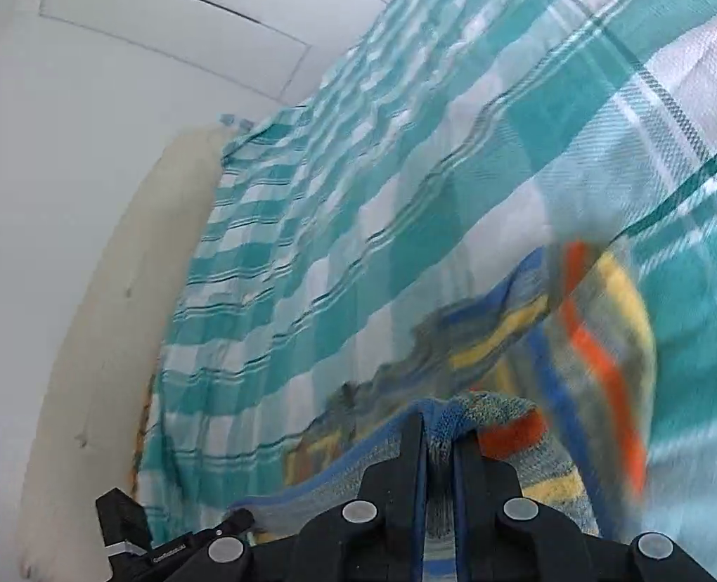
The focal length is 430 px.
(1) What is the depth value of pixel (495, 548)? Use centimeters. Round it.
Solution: 6
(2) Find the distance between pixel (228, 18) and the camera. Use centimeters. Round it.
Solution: 180
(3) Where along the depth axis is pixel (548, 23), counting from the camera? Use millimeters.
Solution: 280
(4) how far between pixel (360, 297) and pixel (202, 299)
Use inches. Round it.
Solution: 26
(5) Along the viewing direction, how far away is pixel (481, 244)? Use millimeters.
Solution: 277
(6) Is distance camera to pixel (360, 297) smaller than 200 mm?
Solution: nope
